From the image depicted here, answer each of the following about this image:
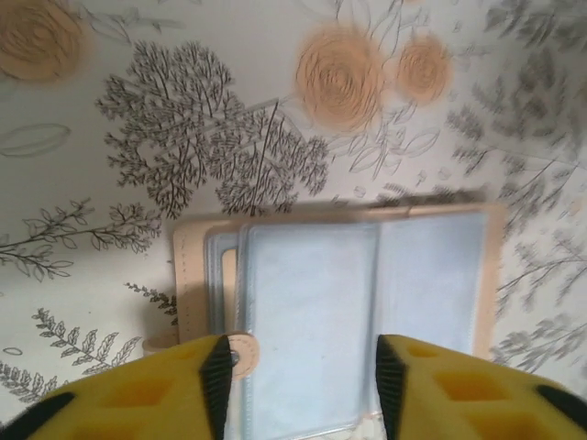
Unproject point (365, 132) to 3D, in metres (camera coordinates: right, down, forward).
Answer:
(0.030, -0.038, 0.153)

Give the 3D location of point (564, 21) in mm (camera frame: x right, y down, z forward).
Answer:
(140, -104, 186)

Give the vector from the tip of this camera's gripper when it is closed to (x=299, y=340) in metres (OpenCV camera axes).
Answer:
(-0.001, 0.016, 0.056)

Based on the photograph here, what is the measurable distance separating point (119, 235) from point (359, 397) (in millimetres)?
133

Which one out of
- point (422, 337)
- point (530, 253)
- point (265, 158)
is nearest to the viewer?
point (265, 158)

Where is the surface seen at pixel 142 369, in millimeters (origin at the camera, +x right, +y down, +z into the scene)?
(-31, 30, 71)

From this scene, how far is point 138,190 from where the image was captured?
12.4 centimetres

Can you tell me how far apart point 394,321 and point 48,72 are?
165mm

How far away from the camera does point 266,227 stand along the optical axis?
0.140 m

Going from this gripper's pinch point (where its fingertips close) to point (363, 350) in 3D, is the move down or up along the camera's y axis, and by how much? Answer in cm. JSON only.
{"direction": "down", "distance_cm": 2.6}

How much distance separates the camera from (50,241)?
4.59 inches

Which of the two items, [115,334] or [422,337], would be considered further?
[422,337]

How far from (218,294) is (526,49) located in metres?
0.190

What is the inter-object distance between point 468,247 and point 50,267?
18.0 cm

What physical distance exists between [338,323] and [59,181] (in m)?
0.119

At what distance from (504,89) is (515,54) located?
1.8 centimetres

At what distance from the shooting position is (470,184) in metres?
0.181

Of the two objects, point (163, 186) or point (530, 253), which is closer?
point (163, 186)

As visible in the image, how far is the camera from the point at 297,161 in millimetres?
144

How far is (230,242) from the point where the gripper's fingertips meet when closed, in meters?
0.055

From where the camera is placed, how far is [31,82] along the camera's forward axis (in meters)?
0.108

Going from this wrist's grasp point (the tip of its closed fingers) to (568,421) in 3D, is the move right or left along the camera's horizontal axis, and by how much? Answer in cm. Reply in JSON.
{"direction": "right", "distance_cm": 3.9}

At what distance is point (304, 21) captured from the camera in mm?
135

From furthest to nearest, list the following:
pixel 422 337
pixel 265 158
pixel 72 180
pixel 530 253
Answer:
pixel 530 253, pixel 422 337, pixel 265 158, pixel 72 180

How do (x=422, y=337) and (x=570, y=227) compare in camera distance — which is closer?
(x=422, y=337)

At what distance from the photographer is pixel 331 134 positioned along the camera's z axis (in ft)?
0.484

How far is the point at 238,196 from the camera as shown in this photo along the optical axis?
0.452 feet
